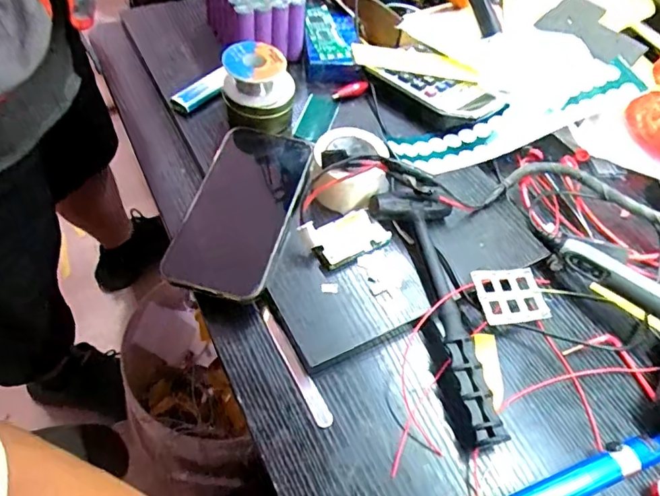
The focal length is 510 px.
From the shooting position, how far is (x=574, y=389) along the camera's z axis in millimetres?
386

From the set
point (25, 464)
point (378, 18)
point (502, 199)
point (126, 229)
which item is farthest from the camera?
point (126, 229)

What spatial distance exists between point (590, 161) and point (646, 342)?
7.83 inches

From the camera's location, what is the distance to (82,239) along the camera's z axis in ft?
3.93

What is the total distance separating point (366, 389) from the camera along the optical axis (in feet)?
1.21

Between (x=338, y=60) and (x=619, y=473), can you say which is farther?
(x=338, y=60)

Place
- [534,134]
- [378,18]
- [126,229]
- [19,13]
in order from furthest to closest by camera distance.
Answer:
[126,229] > [378,18] > [534,134] > [19,13]

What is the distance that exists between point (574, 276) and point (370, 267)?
19.8 centimetres

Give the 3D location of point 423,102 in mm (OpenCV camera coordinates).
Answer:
(94, -146, 515)

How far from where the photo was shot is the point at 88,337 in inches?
44.10

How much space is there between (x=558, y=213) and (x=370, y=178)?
0.20m

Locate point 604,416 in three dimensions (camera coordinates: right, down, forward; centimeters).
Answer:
(20.3, 12.4, 38.0)

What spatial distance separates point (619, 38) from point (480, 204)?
11.80 inches

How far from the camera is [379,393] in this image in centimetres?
36.8

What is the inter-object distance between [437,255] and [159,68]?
46.0 cm

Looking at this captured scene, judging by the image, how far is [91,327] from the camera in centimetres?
114.1

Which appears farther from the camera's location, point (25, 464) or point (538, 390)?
point (538, 390)

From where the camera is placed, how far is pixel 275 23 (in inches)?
20.83

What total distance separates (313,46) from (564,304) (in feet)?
1.16

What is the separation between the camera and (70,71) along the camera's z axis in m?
0.50

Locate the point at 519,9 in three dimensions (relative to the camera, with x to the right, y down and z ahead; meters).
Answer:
(0.208, -0.262, 0.564)

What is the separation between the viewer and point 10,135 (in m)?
0.44

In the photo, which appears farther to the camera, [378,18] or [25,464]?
[378,18]
